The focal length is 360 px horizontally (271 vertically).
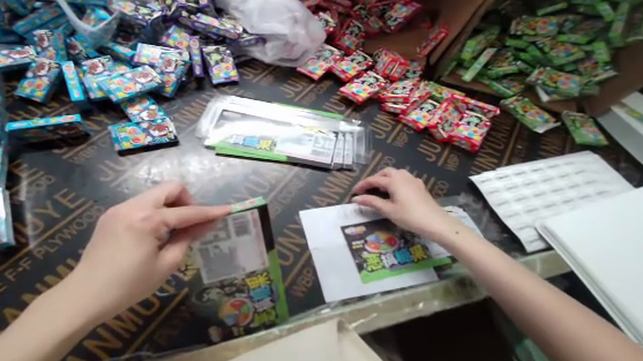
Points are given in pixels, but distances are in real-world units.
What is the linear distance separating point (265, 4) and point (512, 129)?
520mm

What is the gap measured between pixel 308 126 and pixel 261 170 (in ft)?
0.404

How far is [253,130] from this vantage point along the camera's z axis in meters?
0.527

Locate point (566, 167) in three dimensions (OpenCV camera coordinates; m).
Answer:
(0.384, -0.033, 0.618)

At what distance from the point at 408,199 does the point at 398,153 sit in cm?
16.5

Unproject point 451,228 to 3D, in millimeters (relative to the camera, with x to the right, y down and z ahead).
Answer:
(134, 62, 419)

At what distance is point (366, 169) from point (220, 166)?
212 mm

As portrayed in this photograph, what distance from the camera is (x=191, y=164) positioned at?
0.496 meters

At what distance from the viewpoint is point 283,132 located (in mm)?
538

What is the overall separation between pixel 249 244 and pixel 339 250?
6.51 inches

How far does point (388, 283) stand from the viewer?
0.480 m

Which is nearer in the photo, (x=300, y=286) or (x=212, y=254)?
(x=212, y=254)

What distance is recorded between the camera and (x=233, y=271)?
353mm

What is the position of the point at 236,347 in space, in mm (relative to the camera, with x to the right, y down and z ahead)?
(-82, 203, 388)

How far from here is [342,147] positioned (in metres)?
0.551

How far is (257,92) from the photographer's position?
588mm

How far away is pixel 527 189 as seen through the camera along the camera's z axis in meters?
0.579

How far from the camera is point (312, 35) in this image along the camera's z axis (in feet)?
1.836

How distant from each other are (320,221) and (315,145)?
0.144m
